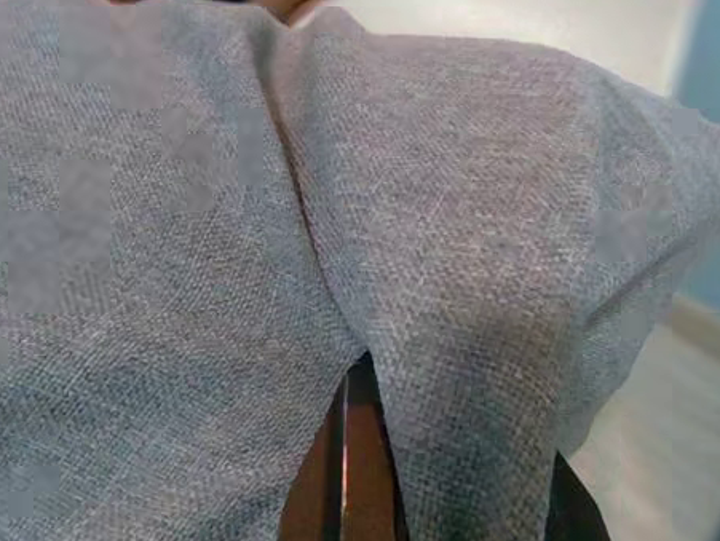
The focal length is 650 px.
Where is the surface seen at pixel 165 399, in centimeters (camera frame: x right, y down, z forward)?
(-3.0, 2.0, 10.1)

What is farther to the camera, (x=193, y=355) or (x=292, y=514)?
(x=193, y=355)

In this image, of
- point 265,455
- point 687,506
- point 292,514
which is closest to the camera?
point 292,514

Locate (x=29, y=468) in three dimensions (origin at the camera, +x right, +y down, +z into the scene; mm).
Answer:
(-49, 30, 97)

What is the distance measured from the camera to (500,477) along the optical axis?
6.9cm

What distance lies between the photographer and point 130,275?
10.7 centimetres

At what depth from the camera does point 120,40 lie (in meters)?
0.14

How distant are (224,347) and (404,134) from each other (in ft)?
0.15

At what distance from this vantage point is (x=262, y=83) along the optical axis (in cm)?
14.2

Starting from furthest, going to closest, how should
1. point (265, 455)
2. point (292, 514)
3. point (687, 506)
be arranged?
point (687, 506) > point (265, 455) > point (292, 514)

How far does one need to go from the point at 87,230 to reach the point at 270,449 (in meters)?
0.05

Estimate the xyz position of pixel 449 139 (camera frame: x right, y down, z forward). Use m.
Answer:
(0.015, -0.021, 0.105)

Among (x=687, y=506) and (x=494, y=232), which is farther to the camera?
(x=687, y=506)

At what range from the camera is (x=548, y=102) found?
11.3 centimetres

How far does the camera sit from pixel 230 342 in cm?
10.7

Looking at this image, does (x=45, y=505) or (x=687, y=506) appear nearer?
(x=45, y=505)

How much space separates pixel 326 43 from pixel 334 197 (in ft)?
0.15

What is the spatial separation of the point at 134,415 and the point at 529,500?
62mm

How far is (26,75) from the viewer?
12.8cm

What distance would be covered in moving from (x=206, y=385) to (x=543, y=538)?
58 mm

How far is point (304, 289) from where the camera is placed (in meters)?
0.11

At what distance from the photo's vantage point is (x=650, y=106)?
0.14m
